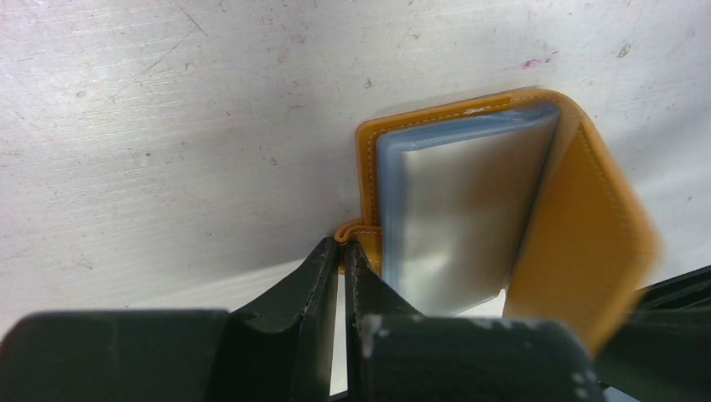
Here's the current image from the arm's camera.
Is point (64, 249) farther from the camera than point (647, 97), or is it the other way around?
Point (647, 97)

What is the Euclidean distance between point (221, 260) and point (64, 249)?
5 cm

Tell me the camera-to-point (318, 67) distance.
11 cm

